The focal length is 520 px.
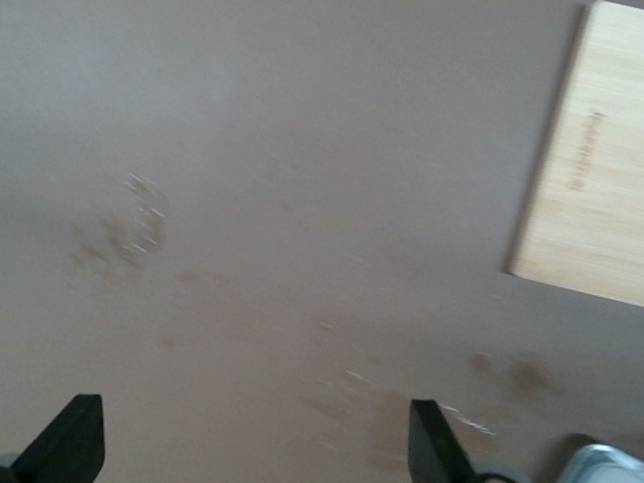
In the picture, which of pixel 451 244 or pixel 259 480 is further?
pixel 259 480

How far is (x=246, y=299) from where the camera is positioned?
487 millimetres

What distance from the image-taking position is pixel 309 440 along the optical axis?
0.506m

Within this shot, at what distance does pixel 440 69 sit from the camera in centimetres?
45.8

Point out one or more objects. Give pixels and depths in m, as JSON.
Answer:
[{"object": "board", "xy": [621, 158], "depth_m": 0.459}]

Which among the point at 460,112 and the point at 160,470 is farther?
the point at 160,470

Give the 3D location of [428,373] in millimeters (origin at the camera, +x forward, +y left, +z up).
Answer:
(497, -99, -124)

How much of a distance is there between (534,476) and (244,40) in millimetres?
489

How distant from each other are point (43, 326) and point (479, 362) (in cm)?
41.9

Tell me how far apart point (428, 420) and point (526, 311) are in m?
0.386

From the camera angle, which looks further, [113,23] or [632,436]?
[632,436]

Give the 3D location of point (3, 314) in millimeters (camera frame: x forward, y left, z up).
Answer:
(489, 312, -72)

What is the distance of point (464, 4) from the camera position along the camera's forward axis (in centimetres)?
45.1

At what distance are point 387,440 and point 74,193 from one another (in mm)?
378

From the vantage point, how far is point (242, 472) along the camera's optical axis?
51.1 centimetres

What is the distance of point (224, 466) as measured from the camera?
51.0 centimetres

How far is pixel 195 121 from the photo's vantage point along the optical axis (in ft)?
1.521

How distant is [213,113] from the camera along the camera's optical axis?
463 millimetres
